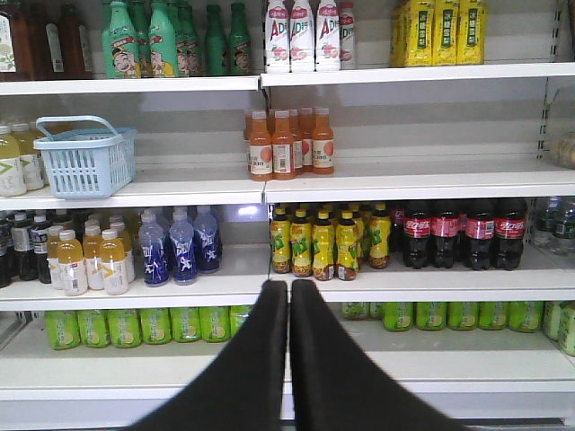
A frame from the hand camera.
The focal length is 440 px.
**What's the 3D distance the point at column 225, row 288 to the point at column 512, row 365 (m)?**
Approximately 0.86 m

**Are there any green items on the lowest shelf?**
Yes, there are green items.

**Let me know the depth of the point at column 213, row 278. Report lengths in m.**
Approximately 1.34 m

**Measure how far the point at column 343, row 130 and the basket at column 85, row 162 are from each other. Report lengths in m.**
Approximately 0.78 m

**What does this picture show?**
White store-style shelves hold rows of colorful bottles and green cans or containers, along with a light blue basket, and a dark blurry shape rises from the bottom edge in front.

